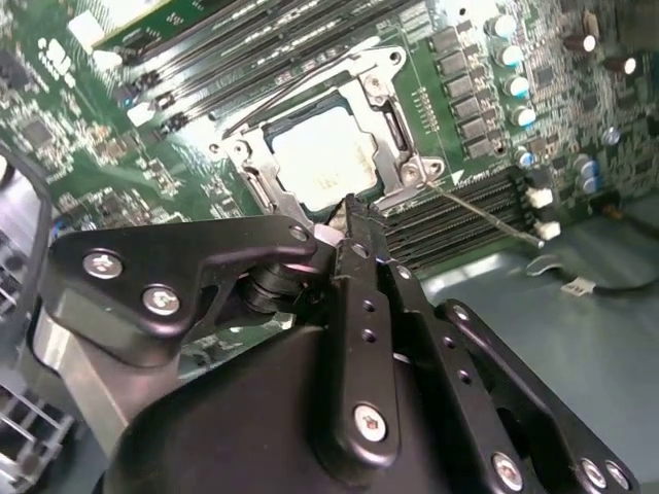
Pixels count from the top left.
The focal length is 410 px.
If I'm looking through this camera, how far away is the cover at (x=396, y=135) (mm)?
191 mm
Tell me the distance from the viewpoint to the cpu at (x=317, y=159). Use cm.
19.4 cm
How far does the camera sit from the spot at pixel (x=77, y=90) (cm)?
18.6 cm
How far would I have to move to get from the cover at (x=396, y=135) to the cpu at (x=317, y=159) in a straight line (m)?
0.039 m
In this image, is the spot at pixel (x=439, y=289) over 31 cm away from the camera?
No
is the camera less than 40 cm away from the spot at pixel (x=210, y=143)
Yes
